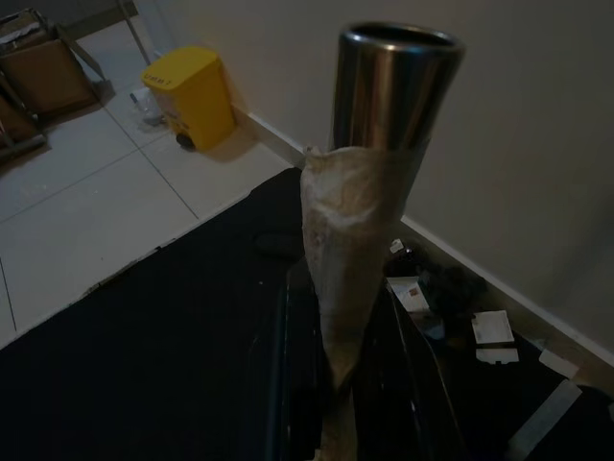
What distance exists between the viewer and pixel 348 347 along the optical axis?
0.068 m

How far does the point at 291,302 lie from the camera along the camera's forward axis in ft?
0.231

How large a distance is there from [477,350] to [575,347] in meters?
0.153

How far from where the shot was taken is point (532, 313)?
67.1 cm

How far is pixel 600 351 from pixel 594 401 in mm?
96

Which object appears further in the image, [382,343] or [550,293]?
[550,293]

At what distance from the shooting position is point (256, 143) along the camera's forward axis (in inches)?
49.02

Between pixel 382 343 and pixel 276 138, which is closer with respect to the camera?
pixel 382 343

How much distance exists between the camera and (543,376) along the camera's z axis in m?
0.666

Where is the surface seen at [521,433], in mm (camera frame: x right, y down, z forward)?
(353, 331, 617)

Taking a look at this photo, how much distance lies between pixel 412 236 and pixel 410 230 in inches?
0.71

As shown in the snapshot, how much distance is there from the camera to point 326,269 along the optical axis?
62 mm

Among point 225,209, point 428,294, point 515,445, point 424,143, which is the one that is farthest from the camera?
point 225,209

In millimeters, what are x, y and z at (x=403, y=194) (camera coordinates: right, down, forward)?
(16, -6, 63)

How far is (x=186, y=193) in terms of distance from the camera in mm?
1138

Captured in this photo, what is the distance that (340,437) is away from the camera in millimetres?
67

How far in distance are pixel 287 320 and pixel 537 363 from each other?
0.777 metres

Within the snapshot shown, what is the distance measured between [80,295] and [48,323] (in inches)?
3.54

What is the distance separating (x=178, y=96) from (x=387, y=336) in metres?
1.188

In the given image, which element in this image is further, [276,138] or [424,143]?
[276,138]

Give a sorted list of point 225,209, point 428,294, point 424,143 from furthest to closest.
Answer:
point 225,209 → point 428,294 → point 424,143

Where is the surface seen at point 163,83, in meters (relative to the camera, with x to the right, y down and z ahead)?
(-0.418, -0.436, 1.120)

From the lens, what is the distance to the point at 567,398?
64.0 centimetres
